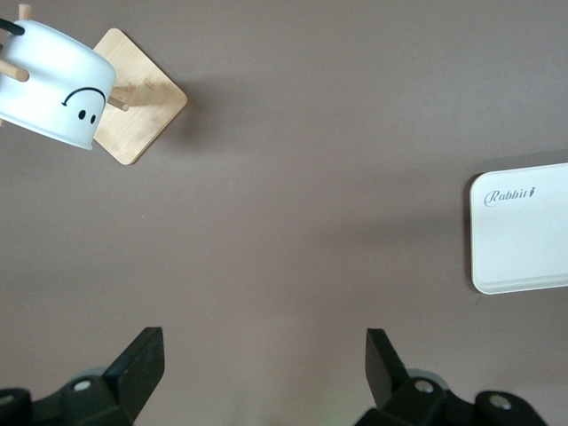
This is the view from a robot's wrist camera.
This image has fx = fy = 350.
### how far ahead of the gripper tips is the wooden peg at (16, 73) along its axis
approx. 9.7 cm

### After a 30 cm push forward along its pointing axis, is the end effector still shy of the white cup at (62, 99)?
nope

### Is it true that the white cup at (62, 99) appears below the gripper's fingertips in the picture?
nope

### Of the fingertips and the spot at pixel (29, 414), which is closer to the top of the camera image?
the fingertips

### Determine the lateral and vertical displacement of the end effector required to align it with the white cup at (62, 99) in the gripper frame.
18.8 cm left / 15.3 cm up

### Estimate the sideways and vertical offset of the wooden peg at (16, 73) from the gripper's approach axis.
18.6 cm left / 15.8 cm up

